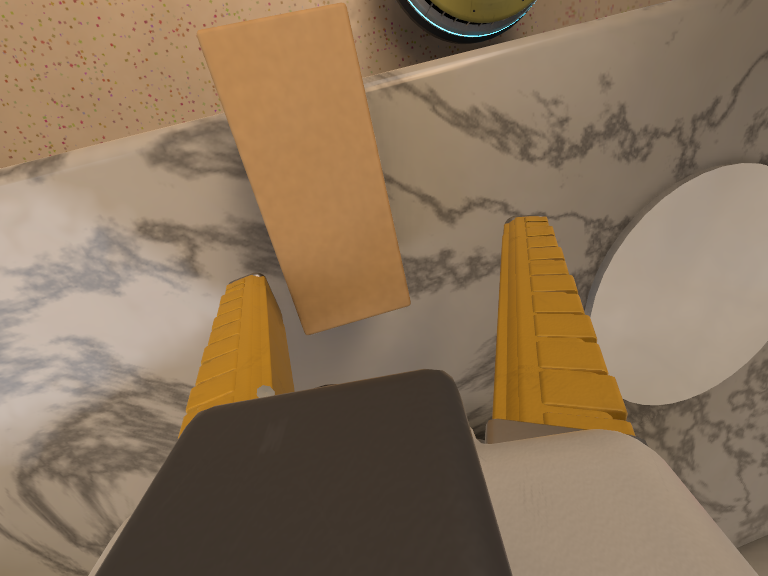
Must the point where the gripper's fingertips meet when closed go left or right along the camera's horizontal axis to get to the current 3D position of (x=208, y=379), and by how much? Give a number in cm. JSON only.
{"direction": "left", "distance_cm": 5.3}

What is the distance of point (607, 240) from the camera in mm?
293

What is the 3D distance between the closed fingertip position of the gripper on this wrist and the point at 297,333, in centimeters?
13.1

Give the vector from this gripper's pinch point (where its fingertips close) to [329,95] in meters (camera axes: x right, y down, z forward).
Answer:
(-0.023, -0.068, -0.040)

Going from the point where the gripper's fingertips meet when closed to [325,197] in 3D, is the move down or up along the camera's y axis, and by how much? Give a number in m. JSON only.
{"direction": "up", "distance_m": 0.030}

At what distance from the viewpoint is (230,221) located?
23.0cm

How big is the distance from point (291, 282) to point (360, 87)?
3.48 inches

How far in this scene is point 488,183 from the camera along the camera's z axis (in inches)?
10.06

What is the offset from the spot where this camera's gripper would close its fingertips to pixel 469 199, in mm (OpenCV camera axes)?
(68, -61, 88)

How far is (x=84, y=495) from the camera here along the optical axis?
27.8 cm

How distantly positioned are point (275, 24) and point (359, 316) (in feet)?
0.406

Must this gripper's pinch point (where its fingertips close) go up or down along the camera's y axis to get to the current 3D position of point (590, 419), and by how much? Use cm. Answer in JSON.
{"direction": "down", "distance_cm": 3.4}

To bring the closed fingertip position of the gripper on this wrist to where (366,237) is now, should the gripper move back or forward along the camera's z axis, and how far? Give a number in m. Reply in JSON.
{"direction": "back", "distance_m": 0.019}

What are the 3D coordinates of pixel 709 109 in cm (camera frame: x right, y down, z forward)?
(27.5, -15.1, 27.0)

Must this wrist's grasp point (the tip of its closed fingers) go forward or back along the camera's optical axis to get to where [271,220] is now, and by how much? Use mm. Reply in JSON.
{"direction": "back", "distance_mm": 29}

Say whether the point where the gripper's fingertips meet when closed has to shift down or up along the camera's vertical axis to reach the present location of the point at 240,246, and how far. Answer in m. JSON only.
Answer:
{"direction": "up", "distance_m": 0.021}

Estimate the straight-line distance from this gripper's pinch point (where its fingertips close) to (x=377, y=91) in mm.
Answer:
136

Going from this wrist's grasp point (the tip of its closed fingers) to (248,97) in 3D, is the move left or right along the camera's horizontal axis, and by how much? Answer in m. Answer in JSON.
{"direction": "left", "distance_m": 0.053}

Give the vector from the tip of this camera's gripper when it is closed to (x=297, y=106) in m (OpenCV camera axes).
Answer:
(-0.035, -0.063, -0.041)

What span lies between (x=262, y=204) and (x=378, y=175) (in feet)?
0.171
